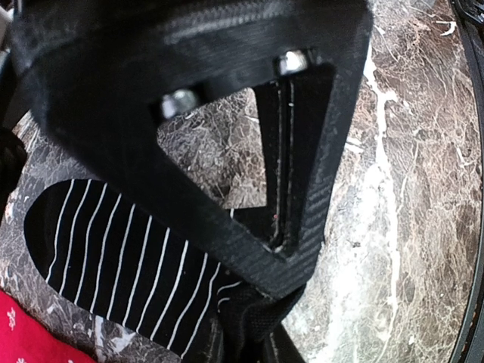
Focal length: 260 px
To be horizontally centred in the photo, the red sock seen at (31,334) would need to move right.
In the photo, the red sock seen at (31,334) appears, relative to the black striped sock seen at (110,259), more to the left.
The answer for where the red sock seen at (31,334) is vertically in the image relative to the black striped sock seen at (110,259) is down.
